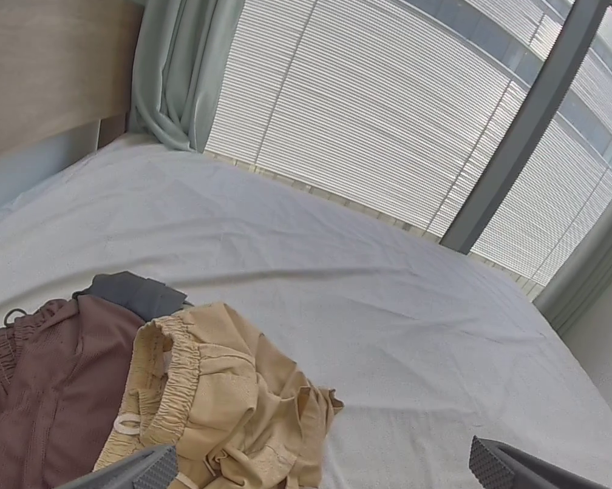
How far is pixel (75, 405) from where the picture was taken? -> 9.9 inches
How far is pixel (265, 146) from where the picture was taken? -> 52.2 inches
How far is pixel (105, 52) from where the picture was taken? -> 31.4 inches
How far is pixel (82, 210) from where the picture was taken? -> 23.9 inches
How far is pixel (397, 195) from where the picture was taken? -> 58.4 inches
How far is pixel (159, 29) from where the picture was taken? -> 35.1 inches
